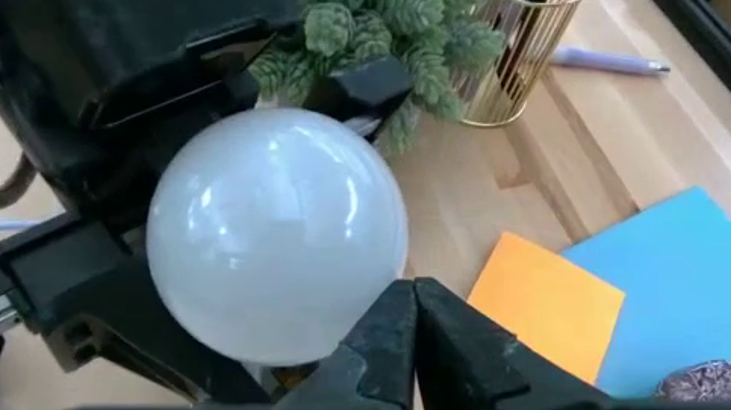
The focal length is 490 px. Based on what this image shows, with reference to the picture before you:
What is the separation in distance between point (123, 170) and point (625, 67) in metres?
0.381

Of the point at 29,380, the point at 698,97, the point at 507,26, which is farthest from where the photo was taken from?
the point at 698,97

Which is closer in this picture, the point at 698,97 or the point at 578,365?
the point at 578,365

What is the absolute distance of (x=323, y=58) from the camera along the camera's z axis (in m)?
0.224

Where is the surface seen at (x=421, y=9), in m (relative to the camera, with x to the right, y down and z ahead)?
(0.024, -0.085, 0.218)

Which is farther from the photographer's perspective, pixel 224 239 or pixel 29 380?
pixel 29 380

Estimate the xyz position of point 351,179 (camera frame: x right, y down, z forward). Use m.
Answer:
(-0.003, -0.006, 0.110)

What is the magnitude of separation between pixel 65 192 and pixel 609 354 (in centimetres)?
26.3

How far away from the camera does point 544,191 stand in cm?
32.2

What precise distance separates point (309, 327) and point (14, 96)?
9.5 cm

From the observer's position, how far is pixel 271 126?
4.35 inches

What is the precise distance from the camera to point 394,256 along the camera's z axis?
115mm

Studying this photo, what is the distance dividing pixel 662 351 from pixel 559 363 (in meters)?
0.065

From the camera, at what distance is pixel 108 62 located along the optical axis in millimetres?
95

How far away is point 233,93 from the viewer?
14.3 cm

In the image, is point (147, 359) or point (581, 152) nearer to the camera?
point (147, 359)

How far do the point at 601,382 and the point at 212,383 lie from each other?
212 millimetres

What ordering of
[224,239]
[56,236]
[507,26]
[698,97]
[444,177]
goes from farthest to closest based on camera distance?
1. [698,97]
2. [444,177]
3. [507,26]
4. [56,236]
5. [224,239]

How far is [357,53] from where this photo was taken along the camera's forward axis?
0.220 metres

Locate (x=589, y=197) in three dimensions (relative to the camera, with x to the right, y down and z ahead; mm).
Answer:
(147, -5, 323)

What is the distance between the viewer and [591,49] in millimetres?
399

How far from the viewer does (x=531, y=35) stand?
0.289 meters
